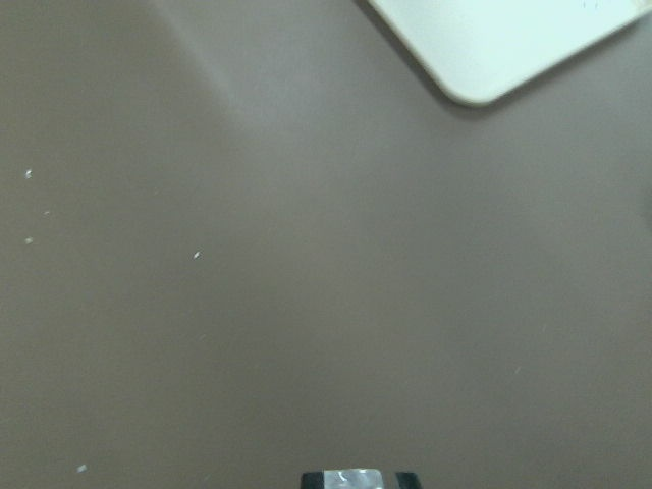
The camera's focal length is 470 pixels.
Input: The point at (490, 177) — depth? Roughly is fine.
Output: Roughly 390 millimetres
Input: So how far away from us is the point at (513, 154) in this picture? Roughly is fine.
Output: Roughly 405 millimetres
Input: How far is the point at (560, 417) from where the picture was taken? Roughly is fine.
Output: Roughly 321 millimetres
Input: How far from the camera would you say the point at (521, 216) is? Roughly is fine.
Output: Roughly 380 millimetres
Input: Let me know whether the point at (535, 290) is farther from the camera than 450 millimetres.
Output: No
